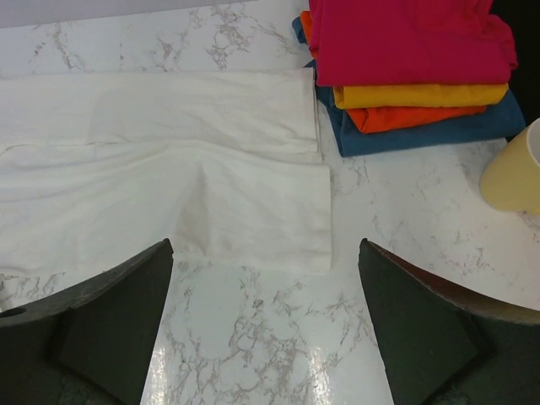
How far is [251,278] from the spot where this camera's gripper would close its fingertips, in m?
0.234

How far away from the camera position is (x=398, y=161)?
425mm

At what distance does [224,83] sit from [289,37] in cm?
13.2

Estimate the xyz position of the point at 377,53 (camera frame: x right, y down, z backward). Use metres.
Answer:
(0.121, -0.166, -0.363)

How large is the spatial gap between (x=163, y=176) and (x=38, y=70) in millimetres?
276

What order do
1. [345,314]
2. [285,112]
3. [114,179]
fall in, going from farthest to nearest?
1. [285,112]
2. [114,179]
3. [345,314]

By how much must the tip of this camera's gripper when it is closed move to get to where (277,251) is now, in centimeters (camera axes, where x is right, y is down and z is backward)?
(1.2, 3.6, -23.5)

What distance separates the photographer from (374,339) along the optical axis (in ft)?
1.144

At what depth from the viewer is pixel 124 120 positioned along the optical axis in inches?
17.85

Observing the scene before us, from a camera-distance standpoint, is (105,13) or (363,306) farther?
(105,13)

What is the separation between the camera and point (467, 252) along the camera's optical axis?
38.1 cm

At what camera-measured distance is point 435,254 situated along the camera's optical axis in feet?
1.250

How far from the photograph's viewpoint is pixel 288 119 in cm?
44.4

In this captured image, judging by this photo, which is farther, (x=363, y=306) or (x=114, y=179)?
(x=114, y=179)

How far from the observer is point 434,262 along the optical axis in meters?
0.377

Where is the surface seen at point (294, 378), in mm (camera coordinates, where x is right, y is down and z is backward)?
(26, 180, -337)

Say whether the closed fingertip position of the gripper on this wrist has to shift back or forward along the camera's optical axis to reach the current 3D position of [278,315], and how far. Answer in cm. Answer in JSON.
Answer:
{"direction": "forward", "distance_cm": 21.0}

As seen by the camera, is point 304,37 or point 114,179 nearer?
point 114,179

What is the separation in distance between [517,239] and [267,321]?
0.310 metres

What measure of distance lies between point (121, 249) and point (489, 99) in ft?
1.530

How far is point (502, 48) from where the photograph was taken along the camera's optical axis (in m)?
0.374

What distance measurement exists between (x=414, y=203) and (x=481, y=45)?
192 mm

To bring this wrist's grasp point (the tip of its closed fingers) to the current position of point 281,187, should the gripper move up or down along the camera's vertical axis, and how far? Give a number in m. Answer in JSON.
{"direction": "up", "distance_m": 0.040}

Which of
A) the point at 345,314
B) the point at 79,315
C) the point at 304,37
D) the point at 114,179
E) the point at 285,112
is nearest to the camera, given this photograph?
the point at 79,315

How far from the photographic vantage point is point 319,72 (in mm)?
374

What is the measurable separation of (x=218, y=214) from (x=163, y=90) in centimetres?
20.9

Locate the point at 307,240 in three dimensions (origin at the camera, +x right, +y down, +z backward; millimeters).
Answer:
(46, 44, -388)
